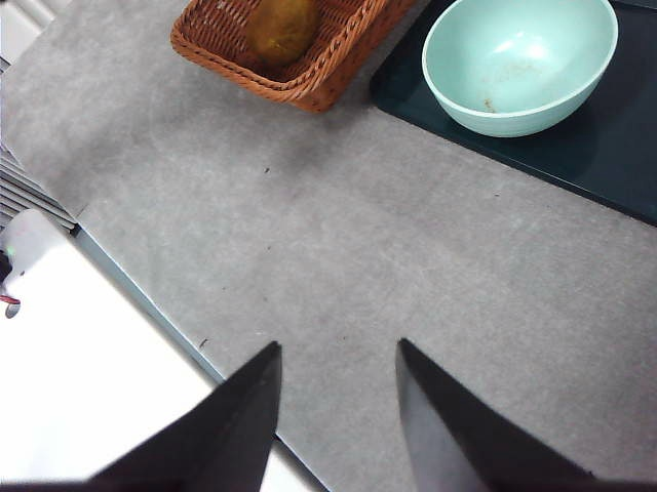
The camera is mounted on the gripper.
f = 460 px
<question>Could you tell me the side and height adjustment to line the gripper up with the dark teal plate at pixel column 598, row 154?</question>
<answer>right by 17.6 centimeters, then up by 1.6 centimeters</answer>
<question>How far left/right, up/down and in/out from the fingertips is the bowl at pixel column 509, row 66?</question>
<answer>right by 13.4 centimeters, then up by 7.1 centimeters, then forward by 28.2 centimeters</answer>
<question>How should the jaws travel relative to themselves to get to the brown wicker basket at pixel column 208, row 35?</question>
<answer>left by 12.6 centimeters, then up by 9.9 centimeters, then forward by 39.7 centimeters</answer>
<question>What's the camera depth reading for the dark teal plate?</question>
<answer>roughly 31.3 centimeters</answer>
